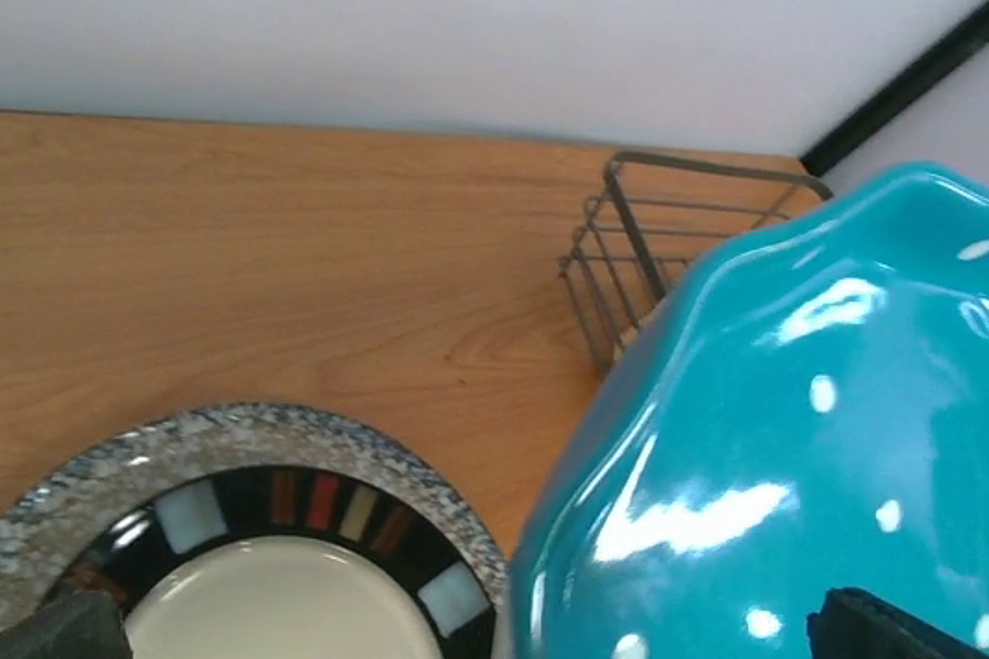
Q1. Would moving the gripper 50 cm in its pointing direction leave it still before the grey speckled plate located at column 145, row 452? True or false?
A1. false

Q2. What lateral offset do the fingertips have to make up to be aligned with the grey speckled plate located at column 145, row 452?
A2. Estimate: 15.0 cm to the left.

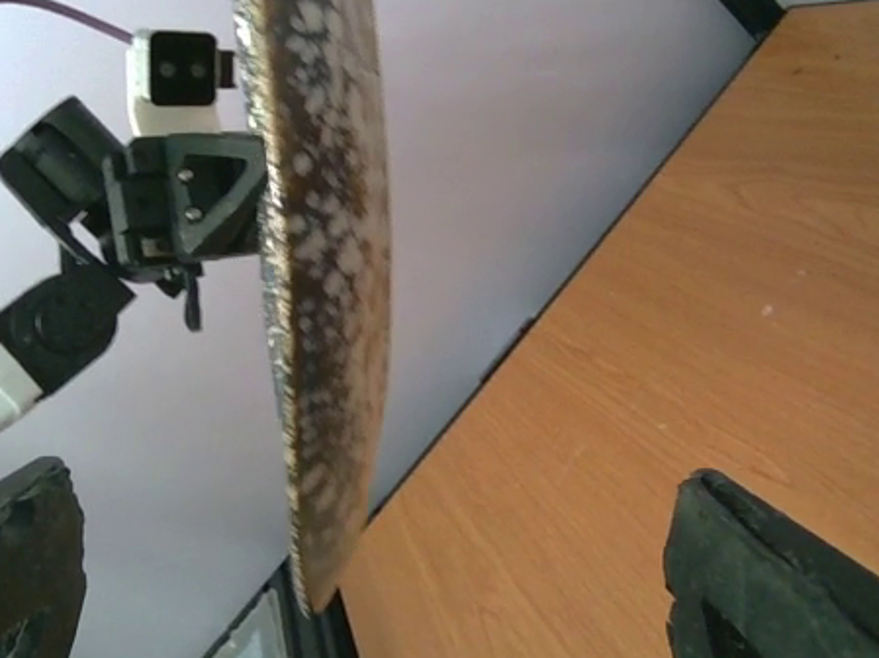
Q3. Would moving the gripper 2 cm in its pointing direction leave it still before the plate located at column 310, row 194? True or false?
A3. true

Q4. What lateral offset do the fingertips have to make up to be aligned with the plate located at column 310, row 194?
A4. Estimate: 1.1 cm to the left.

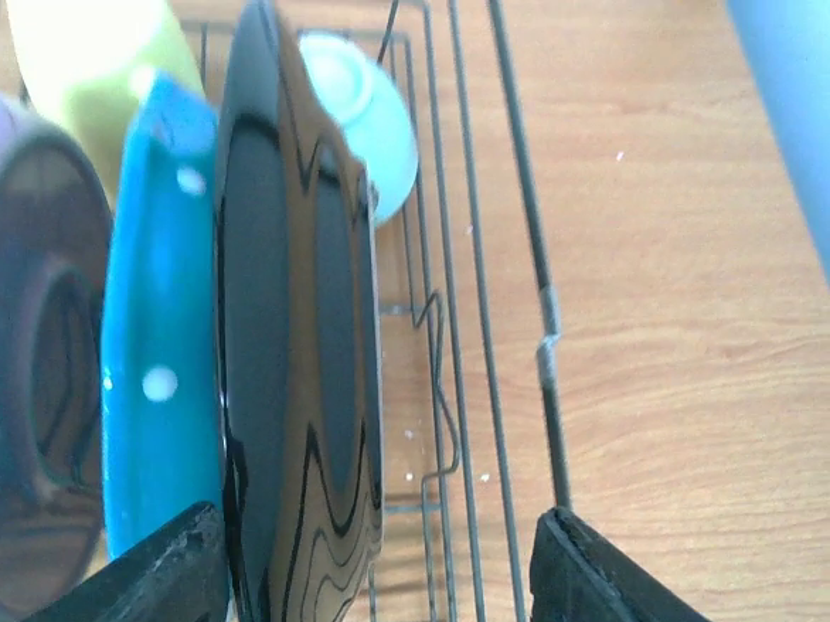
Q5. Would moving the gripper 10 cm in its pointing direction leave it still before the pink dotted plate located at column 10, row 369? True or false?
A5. false

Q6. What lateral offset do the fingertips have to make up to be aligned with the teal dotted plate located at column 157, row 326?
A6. Estimate: 4.2 cm to the left.

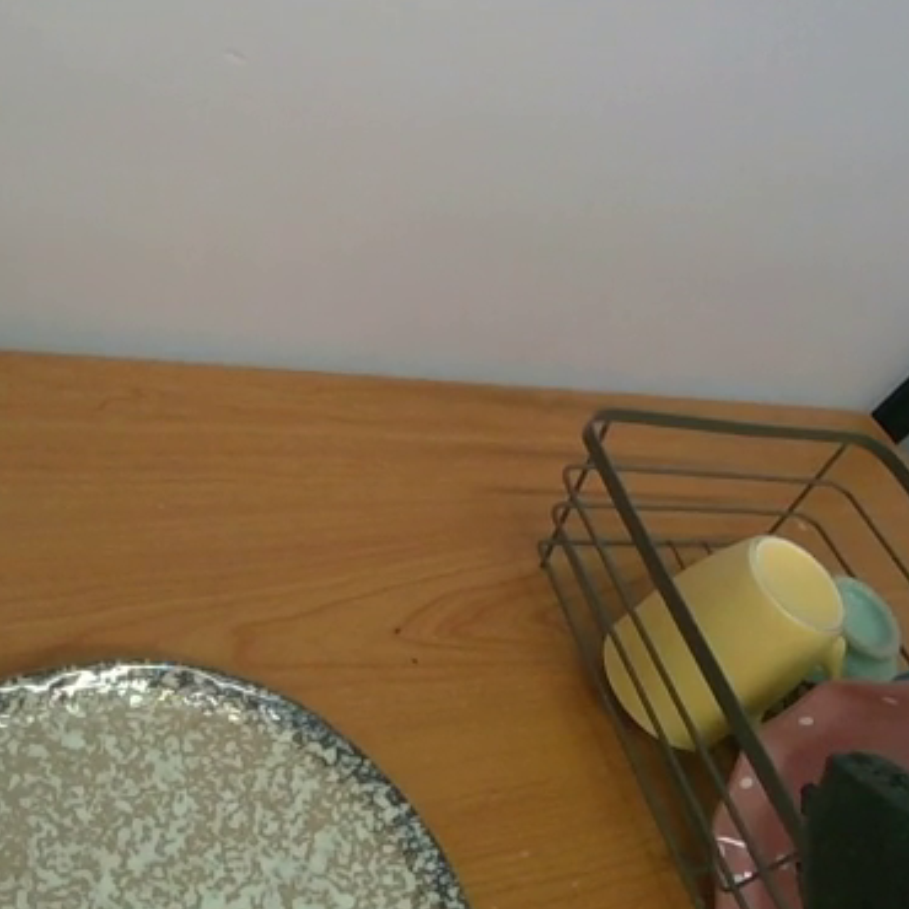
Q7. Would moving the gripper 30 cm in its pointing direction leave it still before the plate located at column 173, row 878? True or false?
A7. false

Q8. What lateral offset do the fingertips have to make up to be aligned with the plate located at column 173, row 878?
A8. Estimate: 6.7 cm to the left.

